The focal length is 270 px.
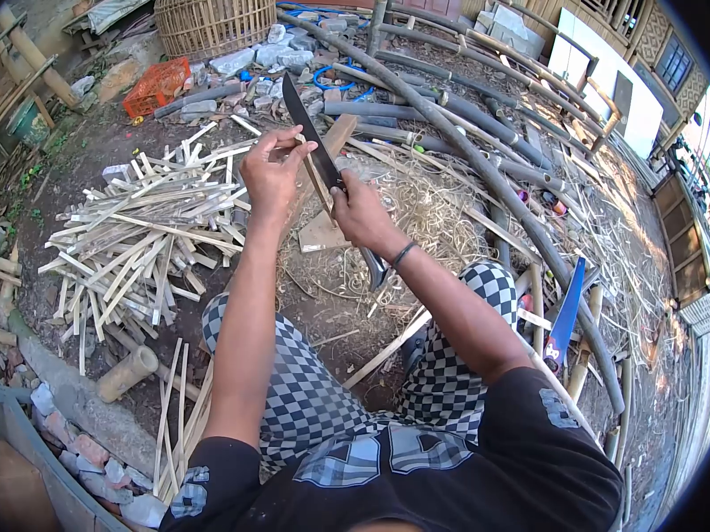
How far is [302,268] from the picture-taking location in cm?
79.1

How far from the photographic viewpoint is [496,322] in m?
0.322

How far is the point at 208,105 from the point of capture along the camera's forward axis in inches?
39.01

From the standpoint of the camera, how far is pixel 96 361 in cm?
55.6

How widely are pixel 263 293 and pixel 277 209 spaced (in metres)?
0.111

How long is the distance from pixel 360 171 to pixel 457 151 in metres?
0.406

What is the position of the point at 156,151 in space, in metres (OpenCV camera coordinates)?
(-0.870, -0.513, 0.894)

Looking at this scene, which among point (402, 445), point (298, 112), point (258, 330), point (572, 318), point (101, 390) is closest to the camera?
point (402, 445)

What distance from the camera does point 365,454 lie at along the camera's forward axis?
264 millimetres

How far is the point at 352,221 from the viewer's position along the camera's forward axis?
36.3 cm

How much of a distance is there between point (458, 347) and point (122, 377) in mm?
797

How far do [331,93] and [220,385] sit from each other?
4.159 feet

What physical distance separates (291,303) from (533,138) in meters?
1.578

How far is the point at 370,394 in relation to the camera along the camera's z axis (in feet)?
2.322

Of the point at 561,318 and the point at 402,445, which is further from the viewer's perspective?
the point at 561,318

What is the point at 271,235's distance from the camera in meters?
0.342

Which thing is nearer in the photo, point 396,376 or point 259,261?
point 259,261

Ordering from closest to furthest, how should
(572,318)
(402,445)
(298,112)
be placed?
(402,445)
(298,112)
(572,318)

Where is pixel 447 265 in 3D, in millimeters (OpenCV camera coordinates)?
(283, -1, 799)

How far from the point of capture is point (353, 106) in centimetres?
107.2

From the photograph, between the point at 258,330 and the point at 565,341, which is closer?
the point at 258,330

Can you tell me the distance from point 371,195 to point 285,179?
11.8 centimetres

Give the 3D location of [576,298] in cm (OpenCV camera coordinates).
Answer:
(83.8, 12.2, 76.5)
